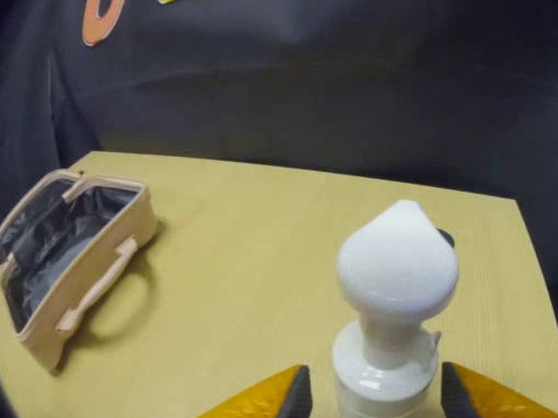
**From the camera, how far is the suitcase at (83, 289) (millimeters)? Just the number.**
350

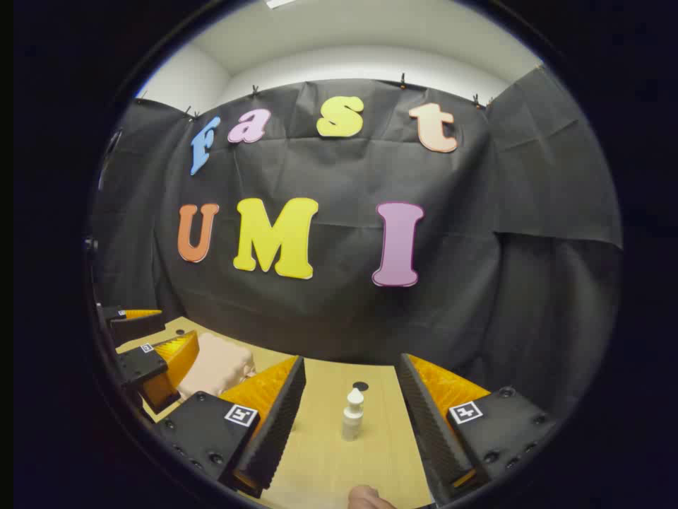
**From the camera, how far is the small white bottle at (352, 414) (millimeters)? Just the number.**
368

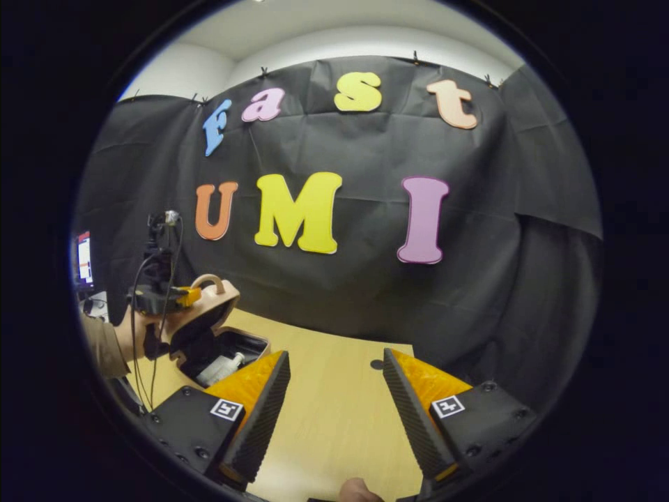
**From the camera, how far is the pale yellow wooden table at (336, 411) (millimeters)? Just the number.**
465

